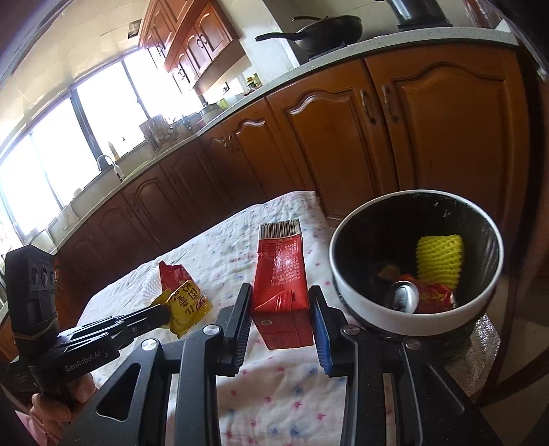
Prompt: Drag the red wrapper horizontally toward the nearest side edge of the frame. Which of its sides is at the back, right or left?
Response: left

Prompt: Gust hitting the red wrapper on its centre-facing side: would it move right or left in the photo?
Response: right

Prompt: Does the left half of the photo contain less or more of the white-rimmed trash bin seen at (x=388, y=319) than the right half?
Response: less

